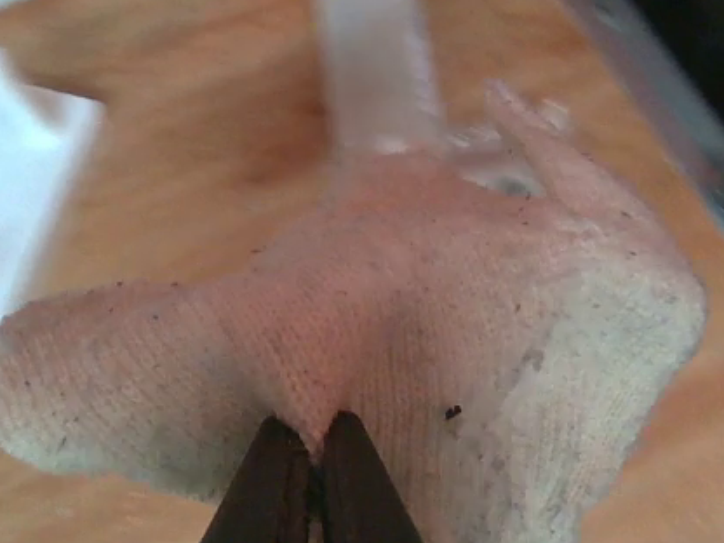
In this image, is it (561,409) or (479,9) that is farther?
(479,9)

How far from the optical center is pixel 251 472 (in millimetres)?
75

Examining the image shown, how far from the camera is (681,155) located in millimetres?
333

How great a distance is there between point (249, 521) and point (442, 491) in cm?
4.7

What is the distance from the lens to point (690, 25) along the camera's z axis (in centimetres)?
33.9

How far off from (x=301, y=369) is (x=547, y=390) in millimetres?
44

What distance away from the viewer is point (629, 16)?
0.361 m

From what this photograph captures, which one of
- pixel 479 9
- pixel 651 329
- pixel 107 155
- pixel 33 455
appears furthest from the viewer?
pixel 479 9

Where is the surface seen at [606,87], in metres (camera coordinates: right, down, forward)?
(0.119, -0.090, 0.332)

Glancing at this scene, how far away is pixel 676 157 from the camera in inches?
13.10

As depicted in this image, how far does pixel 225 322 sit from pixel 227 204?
8.58 inches

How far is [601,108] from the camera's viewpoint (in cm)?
32.9

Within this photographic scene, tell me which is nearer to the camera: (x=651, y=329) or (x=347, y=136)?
(x=651, y=329)

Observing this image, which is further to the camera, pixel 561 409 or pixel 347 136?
pixel 347 136

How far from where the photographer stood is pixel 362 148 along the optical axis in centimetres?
29.7

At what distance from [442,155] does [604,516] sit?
0.157m

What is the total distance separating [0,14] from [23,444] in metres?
0.315

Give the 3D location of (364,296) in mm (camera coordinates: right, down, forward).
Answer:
(0, 4, 102)

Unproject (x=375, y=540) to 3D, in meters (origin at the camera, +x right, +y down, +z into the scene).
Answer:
(0.001, 0.024, 0.064)

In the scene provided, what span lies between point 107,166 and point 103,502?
0.148 meters

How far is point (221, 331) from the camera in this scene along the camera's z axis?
97 millimetres

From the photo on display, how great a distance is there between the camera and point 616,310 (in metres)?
0.118

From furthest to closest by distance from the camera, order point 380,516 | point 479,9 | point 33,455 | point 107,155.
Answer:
point 479,9, point 107,155, point 33,455, point 380,516
